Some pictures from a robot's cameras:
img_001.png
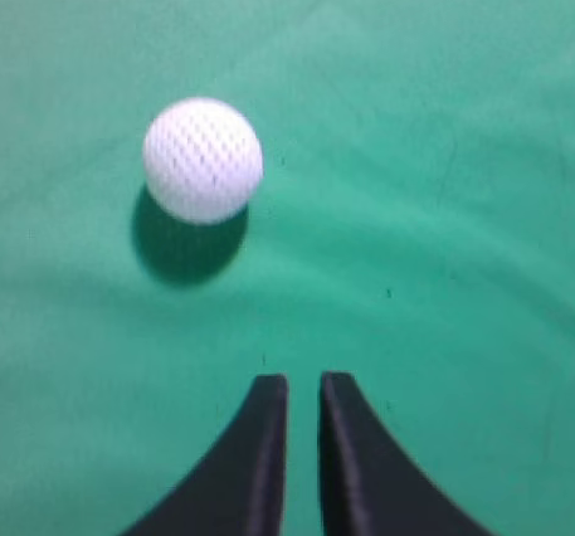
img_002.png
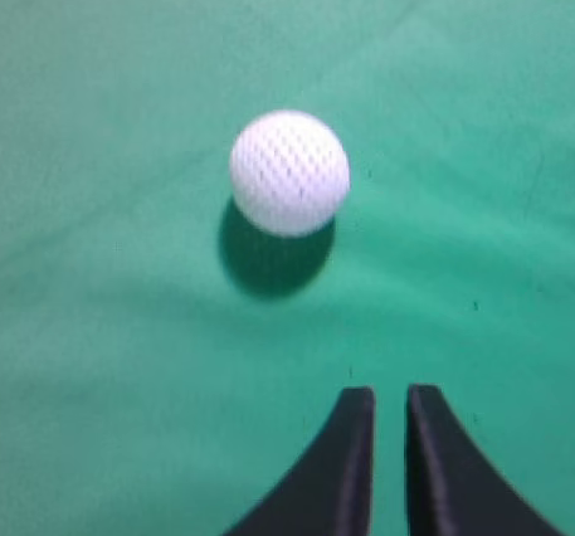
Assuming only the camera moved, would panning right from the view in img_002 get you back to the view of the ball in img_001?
yes
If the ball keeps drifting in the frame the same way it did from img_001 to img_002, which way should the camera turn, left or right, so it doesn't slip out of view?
right
